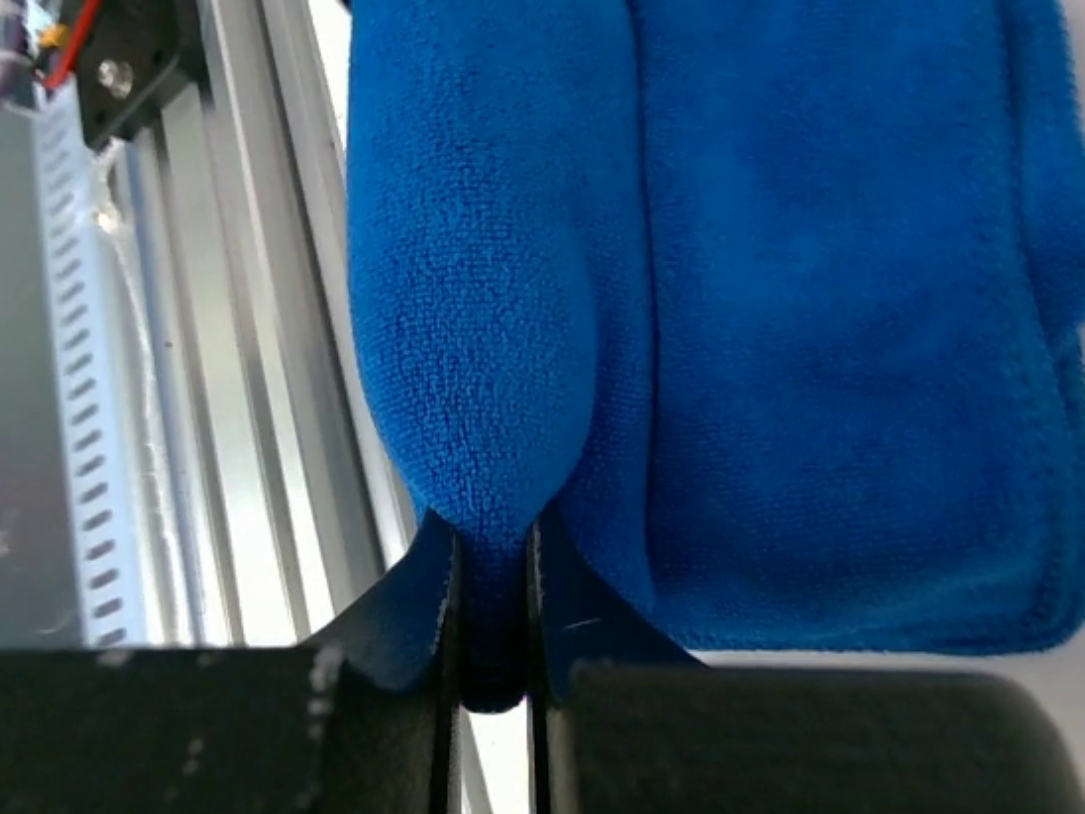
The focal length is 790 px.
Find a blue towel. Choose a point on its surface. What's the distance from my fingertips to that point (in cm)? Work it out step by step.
Where the fingertips would meet: pixel (503, 498), depth ≈ 14.9 cm
Blue towel: pixel (484, 294), depth ≈ 13.0 cm
Ahead = object depth - fingertip depth = 13.0 - 14.9 = -1.9 cm
Right of the fingertips ≈ -0.3 cm
Down from the fingertips ≈ -3.6 cm
Distance = sqrt(ahead^2 + right^2 + down^2) = sqrt((-1.9)^2 + (-0.3)^2 + (-3.6)^2) = 4.1 cm
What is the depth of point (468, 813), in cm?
6.6
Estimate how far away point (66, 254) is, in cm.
32.6
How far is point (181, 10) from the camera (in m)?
0.285
